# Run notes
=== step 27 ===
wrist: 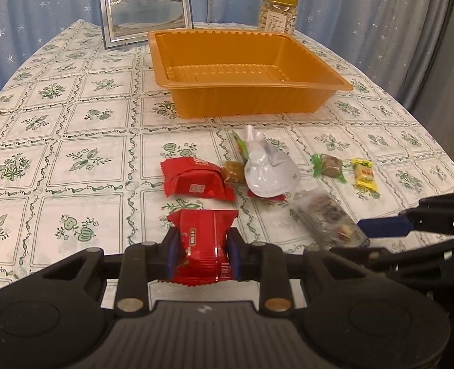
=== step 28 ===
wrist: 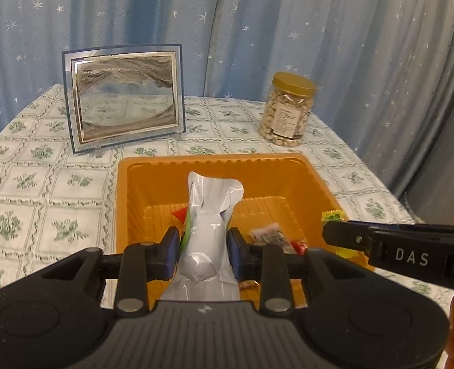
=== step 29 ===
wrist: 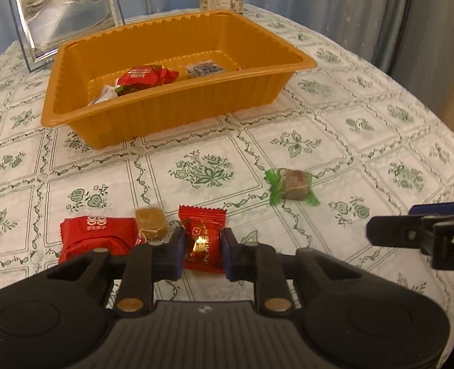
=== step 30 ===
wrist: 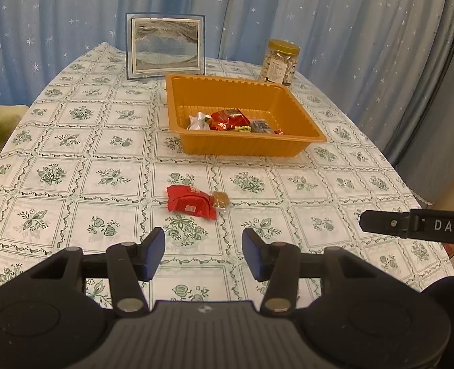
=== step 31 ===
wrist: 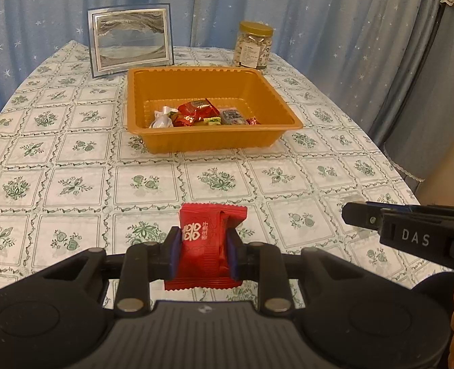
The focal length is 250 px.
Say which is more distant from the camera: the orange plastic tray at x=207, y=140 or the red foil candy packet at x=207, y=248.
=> The orange plastic tray.
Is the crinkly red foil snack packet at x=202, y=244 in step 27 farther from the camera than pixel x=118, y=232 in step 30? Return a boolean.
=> False
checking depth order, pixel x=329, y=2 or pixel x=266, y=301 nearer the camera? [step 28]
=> Pixel x=266, y=301.
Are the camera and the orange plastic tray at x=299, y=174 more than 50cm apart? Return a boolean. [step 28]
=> False
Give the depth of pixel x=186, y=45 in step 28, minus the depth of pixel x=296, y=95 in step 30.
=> -13.3cm.
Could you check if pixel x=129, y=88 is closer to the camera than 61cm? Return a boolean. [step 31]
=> True
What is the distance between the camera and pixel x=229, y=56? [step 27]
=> 41.3cm.
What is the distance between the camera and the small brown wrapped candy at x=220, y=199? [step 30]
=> 33.0cm.
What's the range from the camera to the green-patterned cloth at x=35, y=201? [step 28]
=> 28.0cm.
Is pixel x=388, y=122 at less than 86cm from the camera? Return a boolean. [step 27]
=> True
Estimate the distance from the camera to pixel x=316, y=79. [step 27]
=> 36.4cm.
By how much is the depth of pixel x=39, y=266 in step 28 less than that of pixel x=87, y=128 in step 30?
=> 17.8cm.
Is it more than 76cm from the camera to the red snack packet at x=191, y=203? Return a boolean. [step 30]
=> False
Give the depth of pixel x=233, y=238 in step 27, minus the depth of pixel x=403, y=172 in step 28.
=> -102.7cm.
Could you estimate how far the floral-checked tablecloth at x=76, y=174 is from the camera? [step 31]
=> 31.1cm.
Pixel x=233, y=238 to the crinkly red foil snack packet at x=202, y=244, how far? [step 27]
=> 2.2cm.
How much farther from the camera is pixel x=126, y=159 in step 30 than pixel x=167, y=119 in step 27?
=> 6.2cm.
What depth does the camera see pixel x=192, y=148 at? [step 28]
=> 45.1cm.
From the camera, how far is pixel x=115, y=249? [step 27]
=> 18.0cm.
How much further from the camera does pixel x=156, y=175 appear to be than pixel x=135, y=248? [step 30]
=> 25.9cm.
